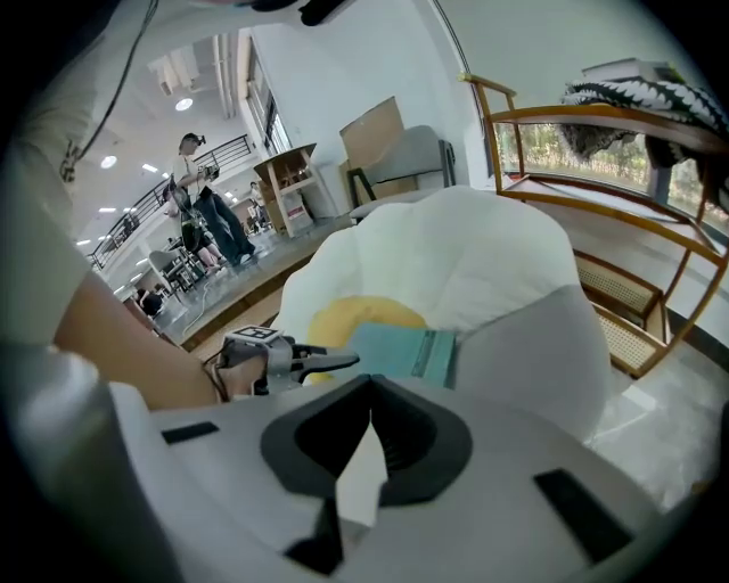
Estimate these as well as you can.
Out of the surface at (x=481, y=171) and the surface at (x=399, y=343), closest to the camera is the surface at (x=399, y=343).
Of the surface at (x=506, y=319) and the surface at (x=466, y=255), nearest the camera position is the surface at (x=506, y=319).
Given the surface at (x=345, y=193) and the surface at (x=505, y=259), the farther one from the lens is the surface at (x=345, y=193).
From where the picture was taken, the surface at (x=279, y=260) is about one hundred forty-two centimetres away.
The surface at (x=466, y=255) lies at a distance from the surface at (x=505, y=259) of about nine centimetres.
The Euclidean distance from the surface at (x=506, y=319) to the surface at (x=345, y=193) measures one hundred seventy-four centimetres.
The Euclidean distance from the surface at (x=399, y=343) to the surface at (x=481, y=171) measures ninety-eight centimetres.
